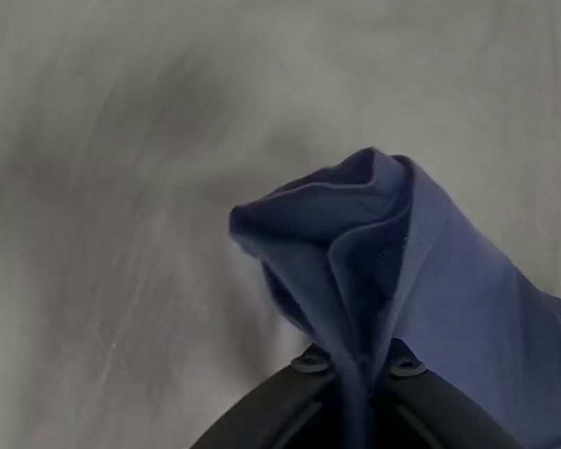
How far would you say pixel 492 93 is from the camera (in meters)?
0.254

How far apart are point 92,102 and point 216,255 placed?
0.080 meters

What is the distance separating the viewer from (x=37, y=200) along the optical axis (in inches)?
5.33

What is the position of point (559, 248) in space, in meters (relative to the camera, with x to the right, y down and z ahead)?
(0.217, 0.026, 0.258)

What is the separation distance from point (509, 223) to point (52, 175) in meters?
0.261

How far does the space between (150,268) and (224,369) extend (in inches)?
1.93

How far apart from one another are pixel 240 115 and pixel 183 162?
3.4 cm

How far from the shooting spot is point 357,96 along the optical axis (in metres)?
0.200

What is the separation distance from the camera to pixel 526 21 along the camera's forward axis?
12.34 inches

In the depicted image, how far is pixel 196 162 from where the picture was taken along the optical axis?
16.2 cm

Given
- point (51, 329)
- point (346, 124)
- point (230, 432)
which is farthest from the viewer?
point (346, 124)

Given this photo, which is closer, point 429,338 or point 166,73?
point 166,73

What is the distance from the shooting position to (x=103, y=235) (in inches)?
5.68

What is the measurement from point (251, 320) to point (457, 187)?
146mm

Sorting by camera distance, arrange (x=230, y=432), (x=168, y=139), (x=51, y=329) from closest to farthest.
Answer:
(x=230, y=432) < (x=51, y=329) < (x=168, y=139)

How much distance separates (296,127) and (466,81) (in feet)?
0.482

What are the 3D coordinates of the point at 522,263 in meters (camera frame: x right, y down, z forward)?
(0.162, 0.031, 0.233)

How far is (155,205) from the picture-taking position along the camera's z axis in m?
0.153

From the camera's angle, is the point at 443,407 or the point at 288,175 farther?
the point at 288,175

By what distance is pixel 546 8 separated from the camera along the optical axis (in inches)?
13.97

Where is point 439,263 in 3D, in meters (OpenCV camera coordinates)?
(0.085, 0.023, 0.202)

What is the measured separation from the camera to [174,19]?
0.164 meters

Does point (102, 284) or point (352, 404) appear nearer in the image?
point (352, 404)
